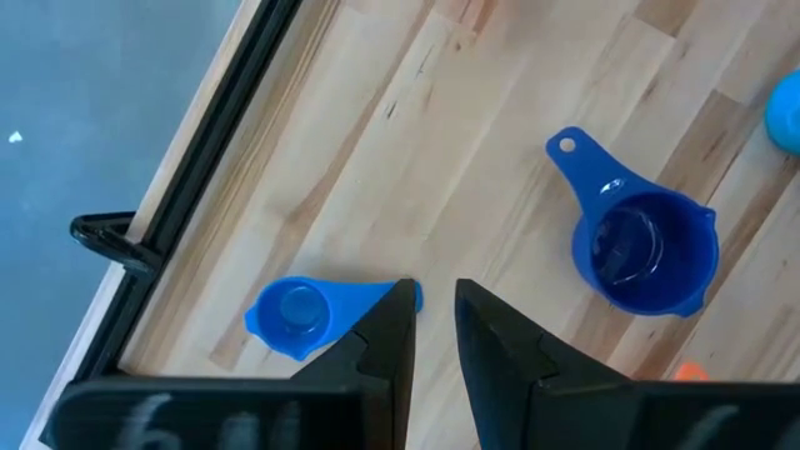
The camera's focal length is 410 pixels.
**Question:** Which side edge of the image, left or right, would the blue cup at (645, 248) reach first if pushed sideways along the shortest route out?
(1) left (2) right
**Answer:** (2)

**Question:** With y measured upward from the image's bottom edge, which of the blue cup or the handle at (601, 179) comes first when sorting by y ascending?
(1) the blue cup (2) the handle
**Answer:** (1)

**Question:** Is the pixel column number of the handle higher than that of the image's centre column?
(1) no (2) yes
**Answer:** (2)

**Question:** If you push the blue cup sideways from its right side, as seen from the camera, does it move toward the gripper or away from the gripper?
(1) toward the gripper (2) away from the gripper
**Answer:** (1)

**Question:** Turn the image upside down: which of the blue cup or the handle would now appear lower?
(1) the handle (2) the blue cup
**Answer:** (1)

